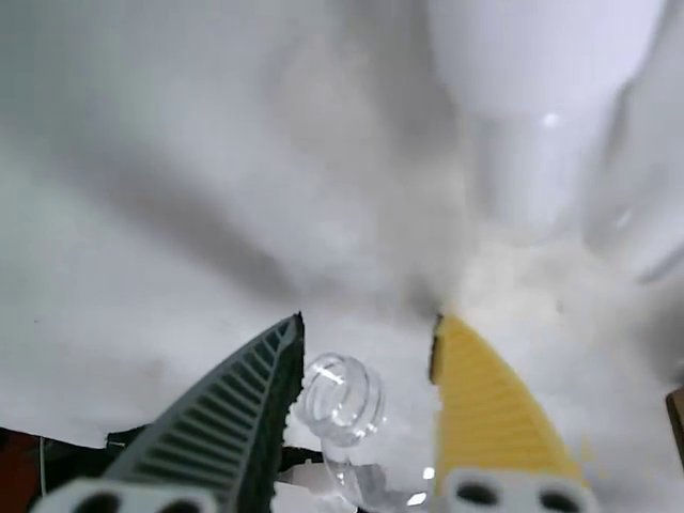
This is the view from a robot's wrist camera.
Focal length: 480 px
In this image, the depth of pixel <578, 354> is roughly 0.13 metres.
Going straight from pixel <122, 401> to pixel <578, 354> covers 0.16 metres.
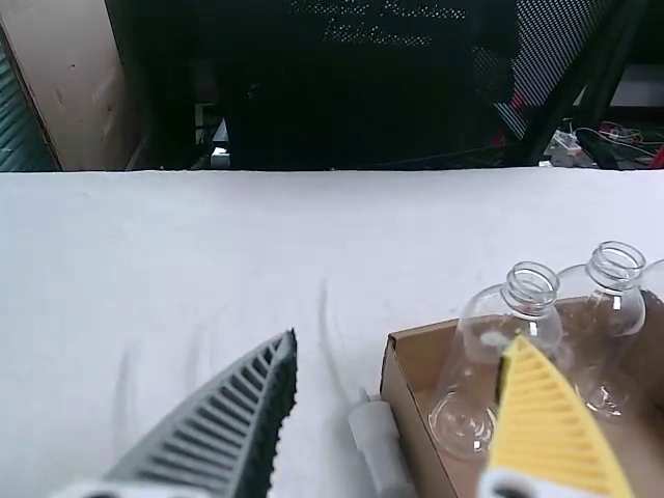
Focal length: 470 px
In this image, the depth of pixel <438, 305> is roughly 0.30 metres.
Going straight from pixel <10, 341> to pixel <481, 246> covers 0.31 metres.
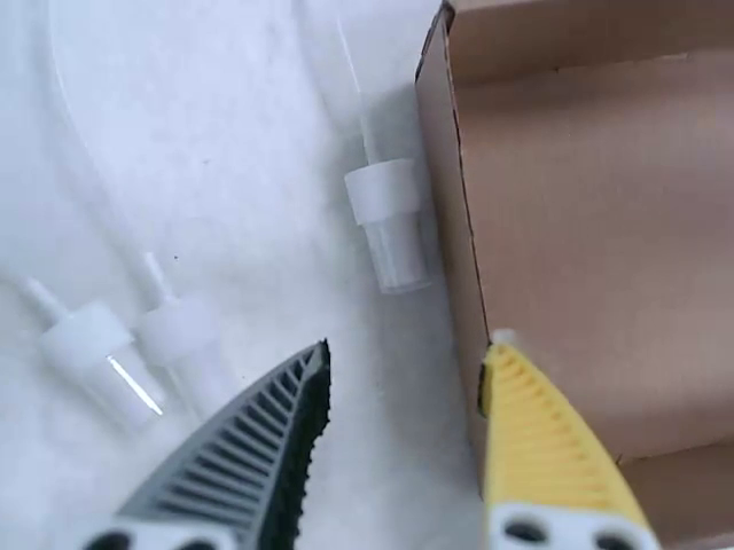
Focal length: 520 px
In this image, the depth of pixel <305, 393> is roughly 0.11 metres.
Going straight from pixel <305, 393> to pixel <369, 347> covers 0.07 metres.
